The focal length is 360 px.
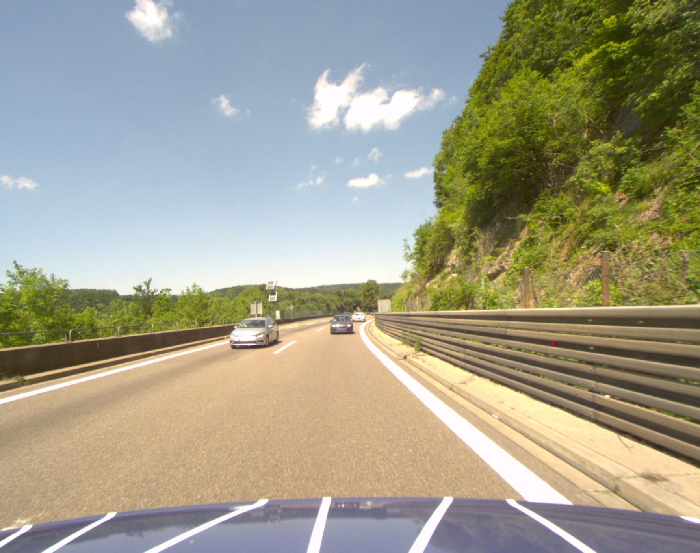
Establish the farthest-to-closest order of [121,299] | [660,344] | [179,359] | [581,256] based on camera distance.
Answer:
[121,299] → [179,359] → [581,256] → [660,344]

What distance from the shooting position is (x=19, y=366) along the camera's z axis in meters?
8.33

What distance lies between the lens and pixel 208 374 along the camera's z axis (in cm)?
1001

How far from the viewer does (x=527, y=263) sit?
50.5 ft

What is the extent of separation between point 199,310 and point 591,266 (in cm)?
3251

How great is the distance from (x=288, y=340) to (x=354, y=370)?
12.3 m

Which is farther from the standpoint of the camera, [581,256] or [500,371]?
[581,256]

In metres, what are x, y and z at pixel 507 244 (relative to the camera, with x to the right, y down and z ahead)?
(9.24, -1.79, 22.28)

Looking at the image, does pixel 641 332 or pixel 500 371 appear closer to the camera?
pixel 641 332

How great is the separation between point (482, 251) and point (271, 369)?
764 inches

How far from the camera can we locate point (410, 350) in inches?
545

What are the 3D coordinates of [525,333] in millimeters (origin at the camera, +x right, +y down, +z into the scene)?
(2545, 865, 5370)

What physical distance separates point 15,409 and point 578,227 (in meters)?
17.4

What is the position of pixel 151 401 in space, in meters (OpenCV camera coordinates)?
(-4.07, 2.54, 6.80)

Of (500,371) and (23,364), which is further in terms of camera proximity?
(23,364)

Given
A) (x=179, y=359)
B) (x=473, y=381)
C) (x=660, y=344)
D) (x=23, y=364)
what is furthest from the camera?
(x=179, y=359)

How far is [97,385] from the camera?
8441 millimetres

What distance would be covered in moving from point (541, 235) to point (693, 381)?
1464 cm

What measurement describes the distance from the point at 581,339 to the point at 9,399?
10470 mm

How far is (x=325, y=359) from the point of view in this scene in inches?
494

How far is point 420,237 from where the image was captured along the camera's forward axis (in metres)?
51.7

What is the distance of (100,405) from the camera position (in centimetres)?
658

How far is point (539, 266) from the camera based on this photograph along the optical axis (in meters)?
14.7
